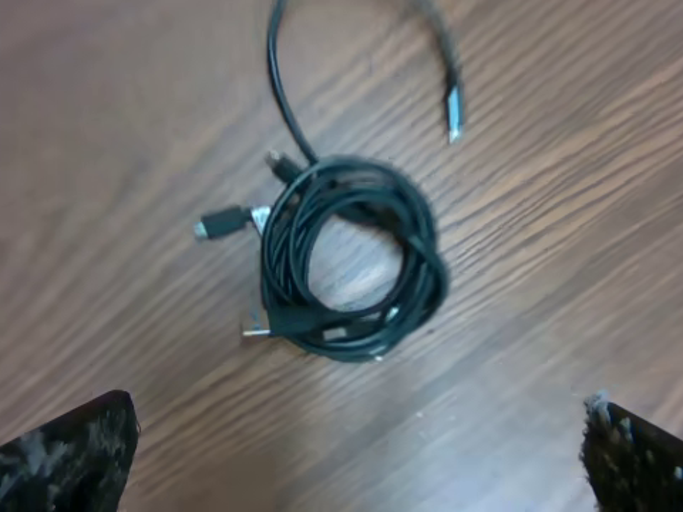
- The silver-tipped plug seen at (453, 131) is how far from the camera? Use centimeters. Answer in JSON.
- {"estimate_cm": 27.2}
- Do you think point (108, 427) or point (397, 108) is closer to the camera? Answer in JSON.
- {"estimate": "point (108, 427)"}
- I'd like the distance from the camera to point (413, 477). Use centimeters. Answer in JSON.
- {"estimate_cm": 25.4}
- Estimate depth: point (235, 366). Use centimeters. Answer in JSON.
- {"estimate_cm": 25.3}
- What's the distance to point (201, 410) from the camera position? Use centimeters. Answer in JSON.
- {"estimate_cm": 25.0}
